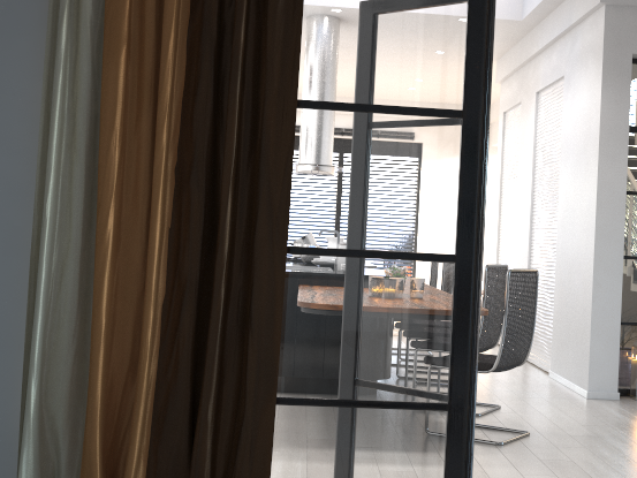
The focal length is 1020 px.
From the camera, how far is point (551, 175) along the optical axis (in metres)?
9.43

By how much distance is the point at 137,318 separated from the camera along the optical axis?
3.28 meters

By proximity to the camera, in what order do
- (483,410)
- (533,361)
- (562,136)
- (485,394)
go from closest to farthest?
1. (483,410)
2. (485,394)
3. (562,136)
4. (533,361)

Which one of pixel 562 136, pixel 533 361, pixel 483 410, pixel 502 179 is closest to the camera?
pixel 483 410

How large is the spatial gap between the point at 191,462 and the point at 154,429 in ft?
0.54

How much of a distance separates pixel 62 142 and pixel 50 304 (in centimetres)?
51

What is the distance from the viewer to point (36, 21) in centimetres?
335

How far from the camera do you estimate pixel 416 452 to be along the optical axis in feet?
11.8

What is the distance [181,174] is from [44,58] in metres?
0.59

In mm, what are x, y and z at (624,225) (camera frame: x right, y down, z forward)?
(2386, -105, 7799)

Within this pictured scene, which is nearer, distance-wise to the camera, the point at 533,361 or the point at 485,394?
the point at 485,394

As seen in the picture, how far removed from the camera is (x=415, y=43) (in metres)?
3.59

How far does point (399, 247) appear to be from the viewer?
3594 mm

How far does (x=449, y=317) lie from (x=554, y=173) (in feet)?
19.7

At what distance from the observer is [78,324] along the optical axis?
3293 millimetres

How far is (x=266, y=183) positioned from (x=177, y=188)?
0.97 feet

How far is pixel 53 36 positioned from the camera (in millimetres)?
3309

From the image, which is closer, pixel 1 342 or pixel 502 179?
pixel 1 342

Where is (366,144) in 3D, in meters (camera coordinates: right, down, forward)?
(0.17, -0.33, 3.59)

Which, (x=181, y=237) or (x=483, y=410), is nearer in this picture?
(x=181, y=237)

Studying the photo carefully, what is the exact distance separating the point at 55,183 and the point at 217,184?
495 mm

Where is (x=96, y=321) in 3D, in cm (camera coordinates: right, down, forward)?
(-68, 25, 321)

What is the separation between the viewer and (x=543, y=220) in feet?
31.7
